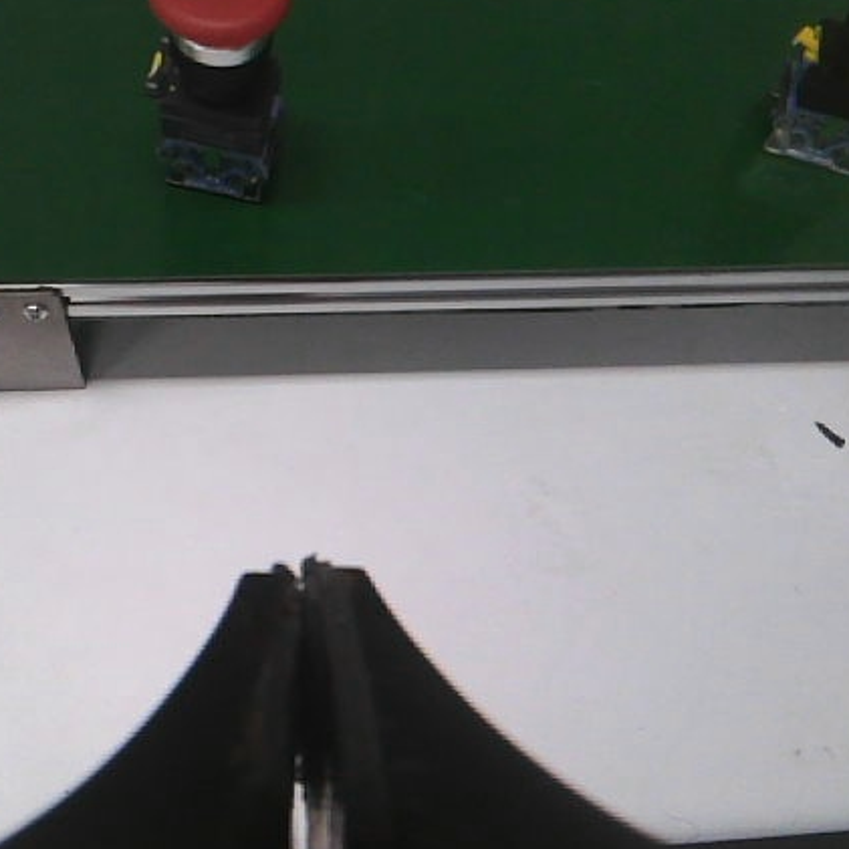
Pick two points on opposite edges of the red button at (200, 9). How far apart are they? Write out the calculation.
Actual size ~ 3.6 cm
Edge pixels: (152, 9), (287, 9)
Apparent size = 287 - 152 = 135 px
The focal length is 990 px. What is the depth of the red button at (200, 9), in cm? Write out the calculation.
Distance from the camera = focal length * actual size / apparent size = 990 * 3.6 / 135 = 26.4 cm
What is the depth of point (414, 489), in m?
0.36
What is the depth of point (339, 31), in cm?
35.6
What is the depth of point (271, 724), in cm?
8.7
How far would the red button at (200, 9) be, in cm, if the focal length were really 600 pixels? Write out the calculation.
Distance from the camera = focal length * actual size / apparent size = 600 * 3.6 / 135 = 16.0 cm
